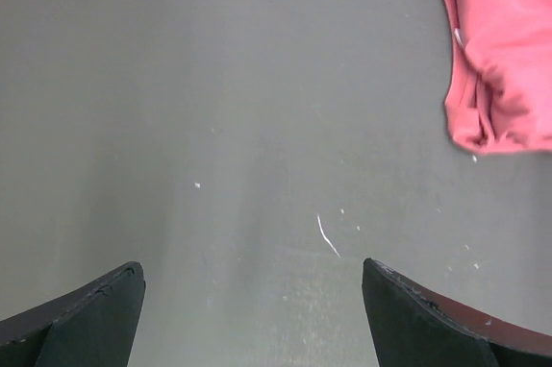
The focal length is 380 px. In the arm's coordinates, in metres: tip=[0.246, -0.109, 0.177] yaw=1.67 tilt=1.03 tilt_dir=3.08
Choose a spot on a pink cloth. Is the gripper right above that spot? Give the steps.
Pink cloth: at (499, 95)
Going straight down, the gripper lands at: (204, 271)
Error right in the image ≈ 0.273 m
Error up in the image ≈ 0.164 m
Image right, in the arm's axes = (cos(yaw), sin(yaw)) = (cos(1.67), sin(1.67)) = (-0.099, 0.995)
Image up, in the arm's axes = (-sin(yaw), cos(yaw)) = (-0.995, -0.099)
Move = error right × image right + error up × image up = 0.273 × (-0.099, 0.995) + 0.164 × (-0.995, -0.099) = (-0.190, 0.255) m
New position = tip + move = (0.246, -0.109) + (-0.190, 0.255) = (0.056, 0.146) m
Distance to move = √((-0.190)² + 0.255²) = 0.318 m
Lined up (within 0.02 m)? 0.318 ≥ 0.02, so no
